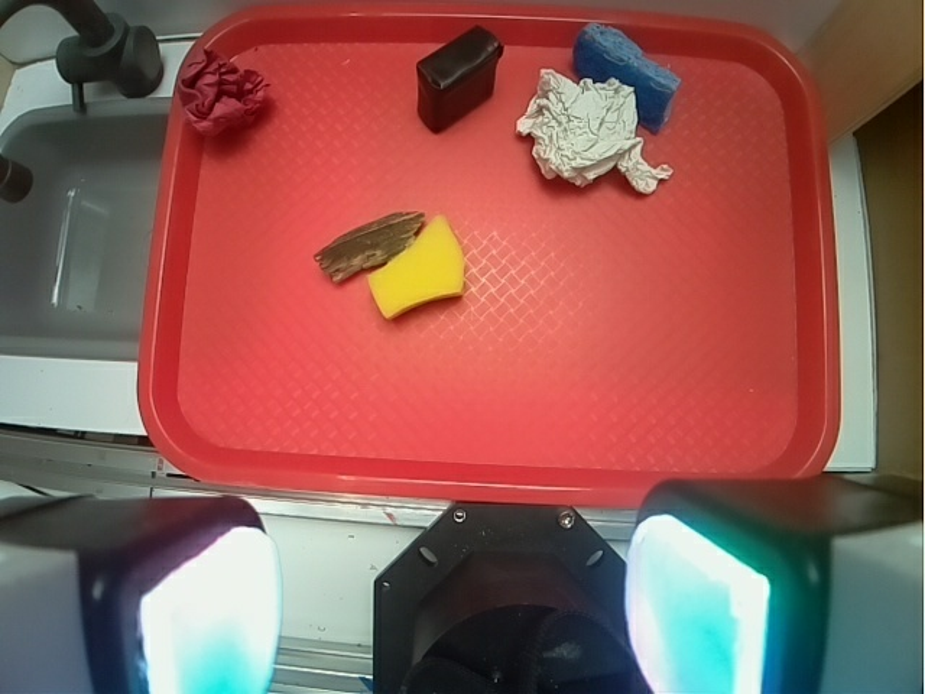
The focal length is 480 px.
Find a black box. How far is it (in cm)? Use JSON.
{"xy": [458, 77], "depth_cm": 26.1}
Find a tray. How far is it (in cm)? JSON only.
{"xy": [606, 378], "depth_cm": 28.3}
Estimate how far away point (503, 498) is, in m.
0.27
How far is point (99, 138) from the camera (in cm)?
30.8
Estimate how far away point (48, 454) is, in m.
0.29
